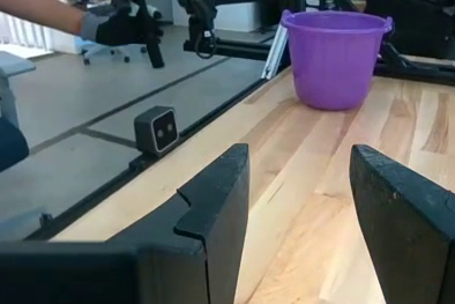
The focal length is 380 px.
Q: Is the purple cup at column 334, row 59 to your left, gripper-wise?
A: No.
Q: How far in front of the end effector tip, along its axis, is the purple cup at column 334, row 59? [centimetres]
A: ~42.5 centimeters.
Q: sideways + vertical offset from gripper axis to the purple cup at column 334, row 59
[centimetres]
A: Right: 7.3 centimeters, down: 7.3 centimeters.
